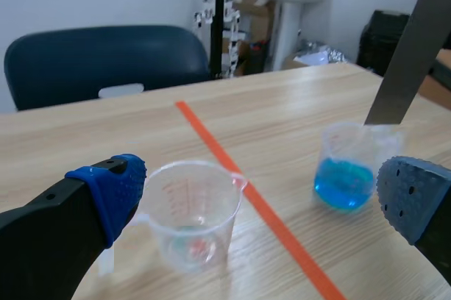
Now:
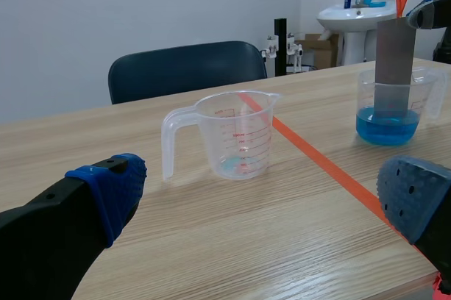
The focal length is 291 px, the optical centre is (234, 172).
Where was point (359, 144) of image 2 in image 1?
[317, 204]
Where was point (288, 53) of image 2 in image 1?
[225, 19]
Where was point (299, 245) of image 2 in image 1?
out of view
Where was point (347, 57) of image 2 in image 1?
[284, 28]
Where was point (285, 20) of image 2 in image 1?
out of view
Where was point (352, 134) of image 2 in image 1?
[308, 189]
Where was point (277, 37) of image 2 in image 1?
out of view
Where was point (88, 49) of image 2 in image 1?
out of view
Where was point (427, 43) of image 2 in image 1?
[356, 23]
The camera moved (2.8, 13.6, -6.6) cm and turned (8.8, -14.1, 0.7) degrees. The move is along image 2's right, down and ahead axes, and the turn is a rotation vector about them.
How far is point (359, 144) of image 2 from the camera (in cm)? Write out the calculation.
Match in image 1: (317, 204)
Lens distortion: small
Corrected for the turn = (317, 204) rotated by (-8.8, 14.1, -0.7) degrees = (407, 255)
Disparity in y = 255 − 144 = 111 px
Pixels from centre = 255 − 172 = 83 px
Depth = (focal length × move down − pixels from centre × move ahead) ÷ disparity = (291 × 13.6 − 83 × (-6.6)) ÷ 111 = (3957.6 − (-547.8)) ÷ 111 = 4505.4 ÷ 111 = 40.6 cm
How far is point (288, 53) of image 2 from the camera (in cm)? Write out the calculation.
Match in image 1: (225, 19)
Lens distortion: small
Corrected for the turn = (225, 19) rotated by (-8.8, 14.1, -0.7) degrees = (294, 69)
Disparity in y = 69 − 53 = 16 px
Pixels from centre = 69 − 172 = -103 px
Depth = (focal length × move down − pixels from centre × move ahead) ÷ disparity = (291 × 13.6 − (-103) × (-6.6)) ÷ 16 = (3957.6 − 679.8) ÷ 16 = 3277.8 ÷ 16 = 204.9 cm
